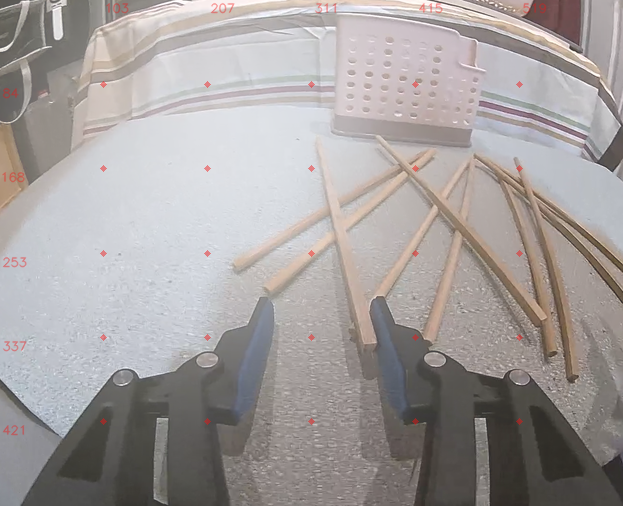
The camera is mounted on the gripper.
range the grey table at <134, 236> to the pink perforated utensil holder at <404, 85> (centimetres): 30
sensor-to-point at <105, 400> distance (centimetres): 6
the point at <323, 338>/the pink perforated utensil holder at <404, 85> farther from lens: pink perforated utensil holder at <404, 85>
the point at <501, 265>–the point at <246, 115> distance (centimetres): 37
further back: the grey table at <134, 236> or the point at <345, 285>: grey table at <134, 236>
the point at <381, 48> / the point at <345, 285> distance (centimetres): 26
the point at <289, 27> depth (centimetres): 39
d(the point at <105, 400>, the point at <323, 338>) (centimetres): 9
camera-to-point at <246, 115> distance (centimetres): 37
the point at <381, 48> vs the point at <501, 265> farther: point at <381, 48>
